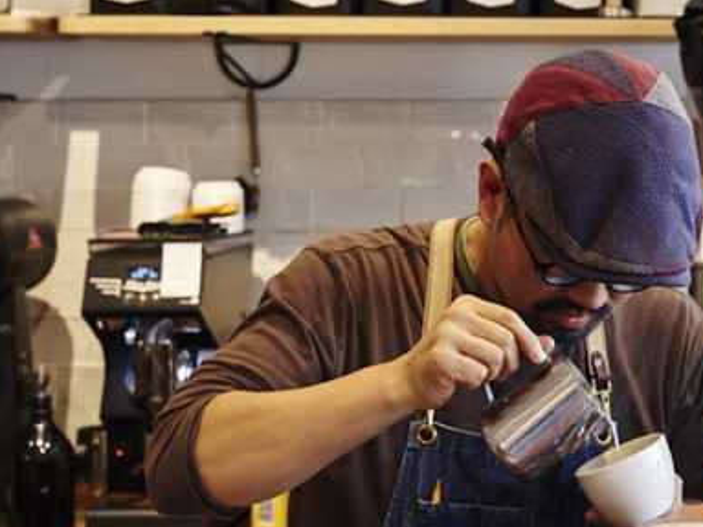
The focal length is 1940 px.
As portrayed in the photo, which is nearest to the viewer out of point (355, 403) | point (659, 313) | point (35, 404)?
point (355, 403)

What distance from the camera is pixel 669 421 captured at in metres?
2.34

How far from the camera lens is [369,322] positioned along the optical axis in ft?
7.51

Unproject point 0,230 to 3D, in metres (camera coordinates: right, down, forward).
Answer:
(-0.66, -0.06, 3.72)

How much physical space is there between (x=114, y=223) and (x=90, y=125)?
21 cm

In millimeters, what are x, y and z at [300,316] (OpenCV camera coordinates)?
(-59, 62, 2260)

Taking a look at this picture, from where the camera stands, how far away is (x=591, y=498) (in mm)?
2016

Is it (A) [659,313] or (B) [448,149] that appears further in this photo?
(B) [448,149]

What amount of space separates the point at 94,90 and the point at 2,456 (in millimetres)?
829

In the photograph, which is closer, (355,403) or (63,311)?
(355,403)

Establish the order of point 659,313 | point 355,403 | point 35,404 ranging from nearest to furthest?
1. point 355,403
2. point 659,313
3. point 35,404

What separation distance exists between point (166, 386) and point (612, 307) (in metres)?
1.51

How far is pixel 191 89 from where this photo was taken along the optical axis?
13.4 ft

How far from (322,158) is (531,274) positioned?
81.1 inches

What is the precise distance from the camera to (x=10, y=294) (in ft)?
12.3

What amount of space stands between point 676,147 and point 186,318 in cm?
183

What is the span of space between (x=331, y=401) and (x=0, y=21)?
78.7 inches

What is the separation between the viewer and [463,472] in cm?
225

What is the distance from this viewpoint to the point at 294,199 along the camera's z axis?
4067mm

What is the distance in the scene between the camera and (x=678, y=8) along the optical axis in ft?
12.0

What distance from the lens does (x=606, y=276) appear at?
6.08 feet

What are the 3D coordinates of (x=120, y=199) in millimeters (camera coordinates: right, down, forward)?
(-480, -134, 4108)
